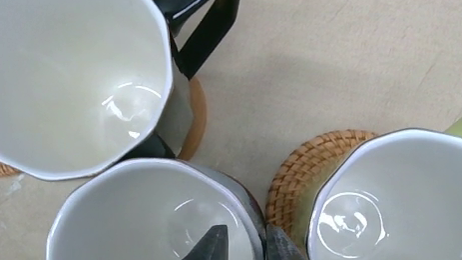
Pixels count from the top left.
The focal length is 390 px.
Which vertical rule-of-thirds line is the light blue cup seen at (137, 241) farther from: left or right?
right
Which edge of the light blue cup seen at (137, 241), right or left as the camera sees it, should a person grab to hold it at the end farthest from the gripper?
left
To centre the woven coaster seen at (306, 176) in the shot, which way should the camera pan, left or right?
right
